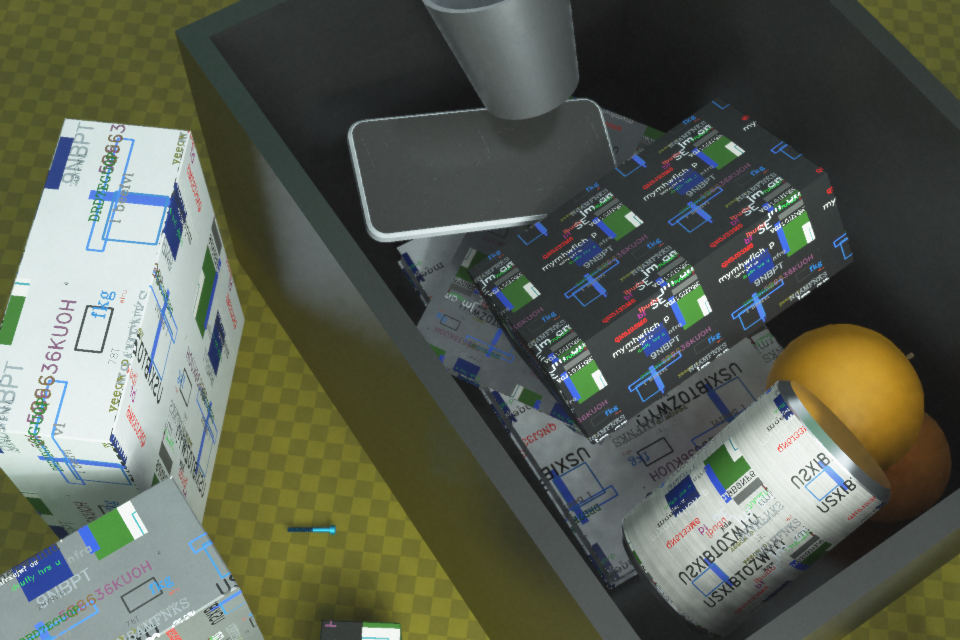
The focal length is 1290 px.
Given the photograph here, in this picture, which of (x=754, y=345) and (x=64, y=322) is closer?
(x=64, y=322)

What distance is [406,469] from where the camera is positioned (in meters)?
0.68

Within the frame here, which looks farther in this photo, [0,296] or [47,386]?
[0,296]

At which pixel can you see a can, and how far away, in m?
[753,510], 0.580 m

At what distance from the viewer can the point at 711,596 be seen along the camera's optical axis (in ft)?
1.94

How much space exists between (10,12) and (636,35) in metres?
0.44

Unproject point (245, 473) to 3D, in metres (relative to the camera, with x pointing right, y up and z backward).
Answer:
(-0.138, -0.090, -0.762)

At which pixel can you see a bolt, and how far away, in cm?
(314, 529), 74.3 cm

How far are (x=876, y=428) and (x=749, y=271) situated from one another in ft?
0.33

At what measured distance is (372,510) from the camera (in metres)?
0.75

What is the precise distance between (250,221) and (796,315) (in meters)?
0.35

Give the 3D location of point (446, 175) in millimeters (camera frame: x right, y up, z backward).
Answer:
(-18, 77, -686)

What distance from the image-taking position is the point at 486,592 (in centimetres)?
66.0

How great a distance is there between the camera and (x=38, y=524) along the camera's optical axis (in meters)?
0.74

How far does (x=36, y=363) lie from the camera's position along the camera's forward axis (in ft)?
1.88

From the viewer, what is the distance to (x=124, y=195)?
61.4 centimetres

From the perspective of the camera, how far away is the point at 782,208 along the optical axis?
616 mm

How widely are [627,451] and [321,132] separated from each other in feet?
0.84

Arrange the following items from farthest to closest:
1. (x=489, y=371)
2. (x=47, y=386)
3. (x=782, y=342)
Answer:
(x=782, y=342) → (x=489, y=371) → (x=47, y=386)
